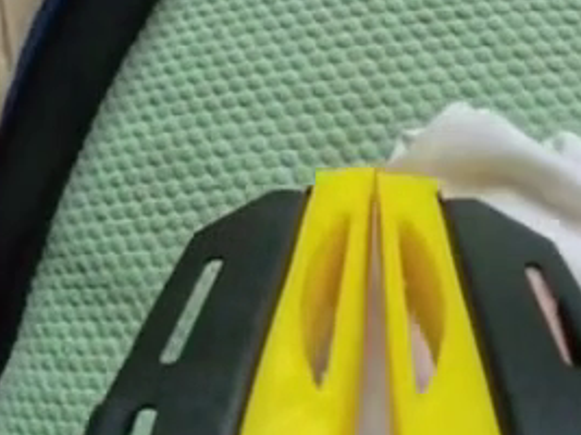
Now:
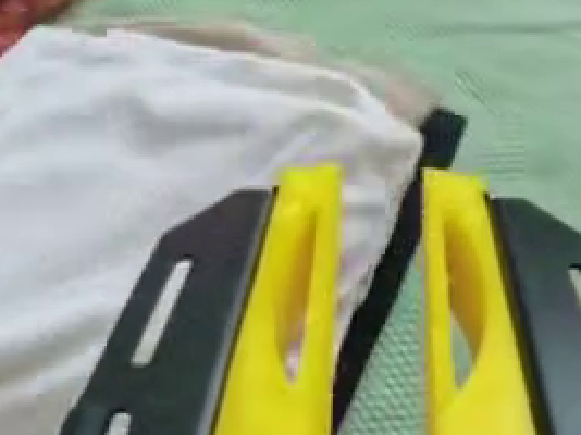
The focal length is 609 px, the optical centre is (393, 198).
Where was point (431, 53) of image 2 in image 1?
out of view
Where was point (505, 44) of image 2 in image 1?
out of view
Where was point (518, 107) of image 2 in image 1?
out of view
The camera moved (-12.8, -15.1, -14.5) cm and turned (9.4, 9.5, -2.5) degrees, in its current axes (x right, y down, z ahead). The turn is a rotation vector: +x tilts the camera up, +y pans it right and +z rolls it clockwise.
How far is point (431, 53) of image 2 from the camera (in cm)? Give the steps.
In image 1: out of view, so can't triangulate
Depth by eye ≈ 53.0 cm
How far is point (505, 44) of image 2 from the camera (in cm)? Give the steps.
In image 1: out of view, so can't triangulate
Depth by eye ≈ 54.0 cm
